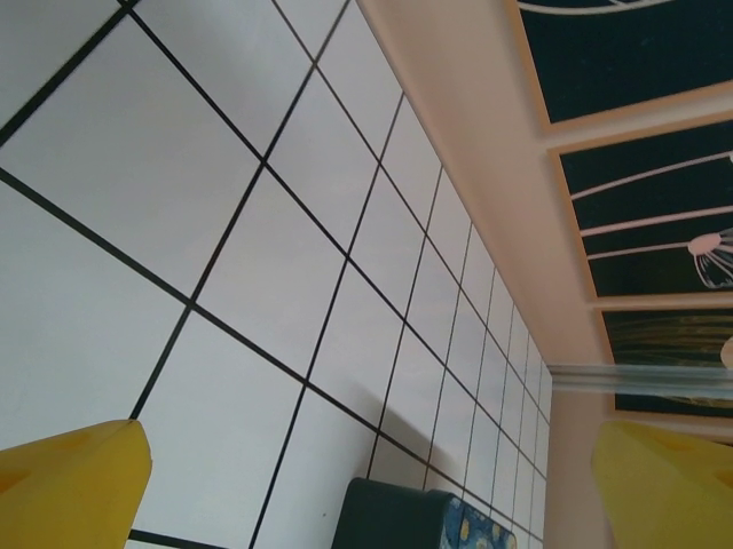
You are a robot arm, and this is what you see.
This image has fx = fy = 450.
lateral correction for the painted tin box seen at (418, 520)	right
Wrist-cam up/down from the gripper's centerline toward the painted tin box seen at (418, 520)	down
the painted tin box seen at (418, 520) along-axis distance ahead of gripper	11.5cm
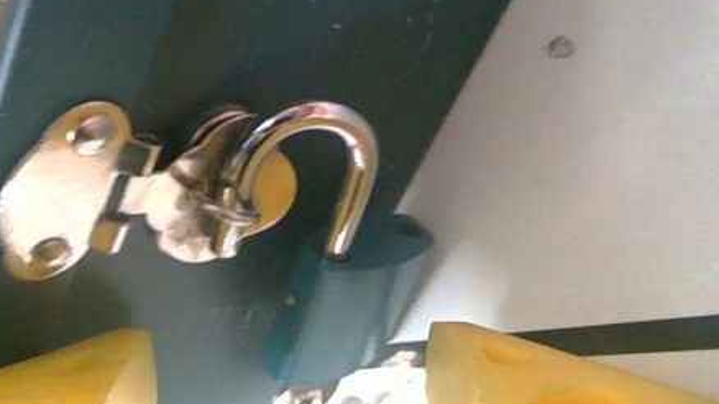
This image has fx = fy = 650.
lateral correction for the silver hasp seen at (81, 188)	left
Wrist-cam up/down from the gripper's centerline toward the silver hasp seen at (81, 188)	up
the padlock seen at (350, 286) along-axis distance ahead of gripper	1.0cm
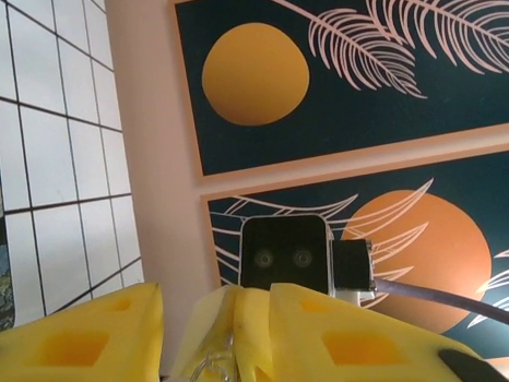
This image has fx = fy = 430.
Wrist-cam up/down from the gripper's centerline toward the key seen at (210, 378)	down
